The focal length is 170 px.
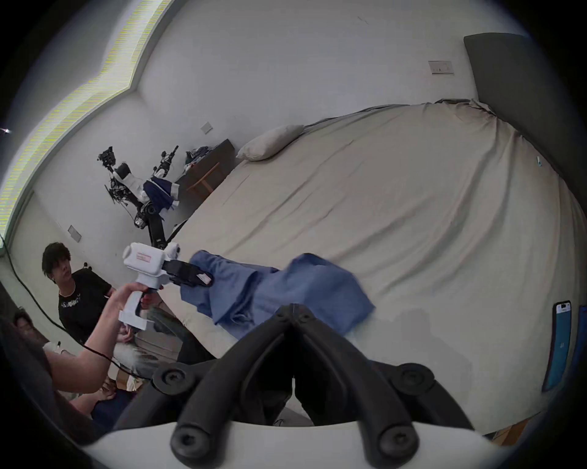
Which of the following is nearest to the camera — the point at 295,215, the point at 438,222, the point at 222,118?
the point at 438,222

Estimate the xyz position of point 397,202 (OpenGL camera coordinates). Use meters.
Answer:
(0.238, 0.073, -0.347)

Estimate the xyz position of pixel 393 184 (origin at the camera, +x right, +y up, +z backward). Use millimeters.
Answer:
(257, 129, -391)

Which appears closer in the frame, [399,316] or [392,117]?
[399,316]

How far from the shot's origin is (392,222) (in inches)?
12.75

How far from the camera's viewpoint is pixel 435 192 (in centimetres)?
30.8

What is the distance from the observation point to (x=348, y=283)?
263mm

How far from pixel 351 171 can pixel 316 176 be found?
13.1 centimetres

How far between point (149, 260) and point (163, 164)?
1.44m

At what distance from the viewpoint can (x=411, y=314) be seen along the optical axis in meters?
0.20

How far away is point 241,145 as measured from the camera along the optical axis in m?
1.65

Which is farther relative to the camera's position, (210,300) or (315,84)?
(315,84)

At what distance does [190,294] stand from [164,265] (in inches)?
3.57

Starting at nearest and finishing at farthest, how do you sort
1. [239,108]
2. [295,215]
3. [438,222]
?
[438,222], [295,215], [239,108]

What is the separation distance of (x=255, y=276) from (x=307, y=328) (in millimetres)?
281

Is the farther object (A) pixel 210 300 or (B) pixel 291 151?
(B) pixel 291 151

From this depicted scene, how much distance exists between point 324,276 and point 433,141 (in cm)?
61.9

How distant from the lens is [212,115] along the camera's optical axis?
1.42 m

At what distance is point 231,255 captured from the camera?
0.52 metres

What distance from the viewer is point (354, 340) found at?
0.22m

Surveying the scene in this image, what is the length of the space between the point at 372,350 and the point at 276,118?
1624 millimetres

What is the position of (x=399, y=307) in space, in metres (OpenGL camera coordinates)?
(0.160, -0.109, -0.217)

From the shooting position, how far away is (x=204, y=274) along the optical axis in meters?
0.36
